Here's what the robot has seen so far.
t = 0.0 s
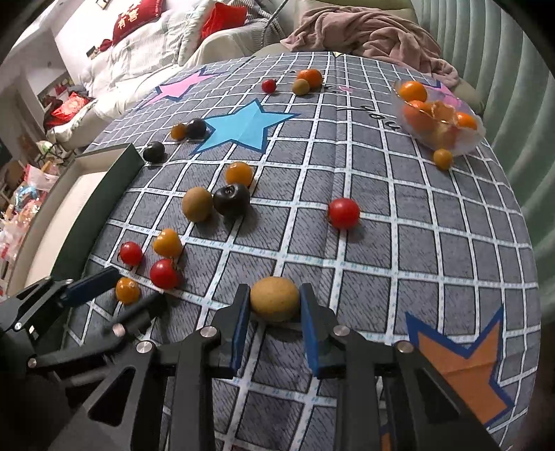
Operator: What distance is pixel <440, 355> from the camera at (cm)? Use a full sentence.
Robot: The estimated depth of pixel <440, 355> from the camera is 8.9 centimeters.
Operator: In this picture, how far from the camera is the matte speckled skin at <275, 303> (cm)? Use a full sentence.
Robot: The matte speckled skin at <275, 303> has a depth from the camera of 10.0 centimeters.
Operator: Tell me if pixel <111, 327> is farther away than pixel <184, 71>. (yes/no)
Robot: no
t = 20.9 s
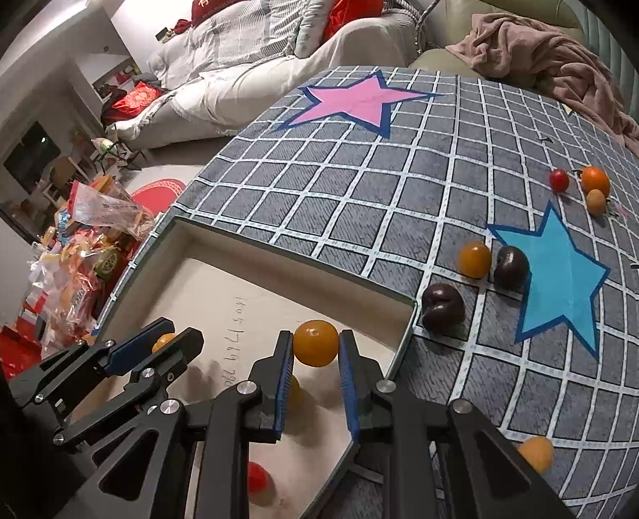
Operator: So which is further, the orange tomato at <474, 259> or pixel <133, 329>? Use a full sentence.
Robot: Given the orange tomato at <474, 259> and pixel <133, 329>, the farther one from the lens is pixel <133, 329>.
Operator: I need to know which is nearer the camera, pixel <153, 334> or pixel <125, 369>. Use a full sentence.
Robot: The nearer to the camera, of pixel <153, 334> and pixel <125, 369>, is pixel <125, 369>.
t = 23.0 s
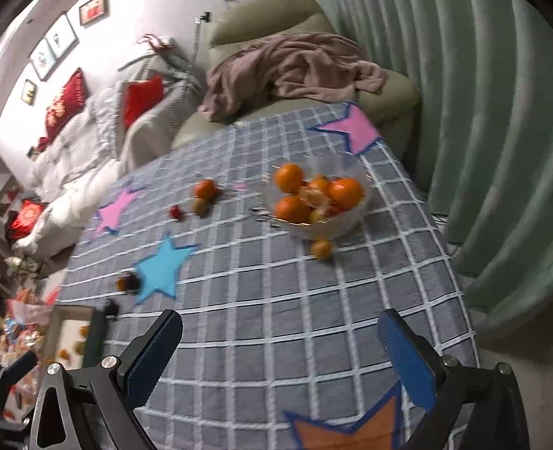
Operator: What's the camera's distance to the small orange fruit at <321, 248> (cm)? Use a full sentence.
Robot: The range from the camera to the small orange fruit at <321, 248> is 23.6 centimeters.
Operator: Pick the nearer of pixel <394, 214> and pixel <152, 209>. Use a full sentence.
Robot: Between pixel <152, 209> and pixel <394, 214>, the nearer to the camera turns out to be pixel <394, 214>.
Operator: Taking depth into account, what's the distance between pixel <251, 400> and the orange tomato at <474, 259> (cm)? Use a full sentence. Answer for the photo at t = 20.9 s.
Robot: The 3D distance between pixel <251, 400> and the orange tomato at <474, 259> comes to 13.9 centimeters.
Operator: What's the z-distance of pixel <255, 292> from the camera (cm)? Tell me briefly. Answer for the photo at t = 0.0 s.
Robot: Pixel <255, 292> is at a depth of 10.6 centimeters.
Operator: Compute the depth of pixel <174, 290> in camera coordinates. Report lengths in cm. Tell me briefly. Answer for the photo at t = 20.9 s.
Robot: Pixel <174, 290> appears at a camera distance of 19.5 centimeters.
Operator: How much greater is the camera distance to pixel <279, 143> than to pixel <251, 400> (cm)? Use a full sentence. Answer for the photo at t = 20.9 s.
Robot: From the camera, pixel <279, 143> is more distant than pixel <251, 400> by 21.1 centimeters.
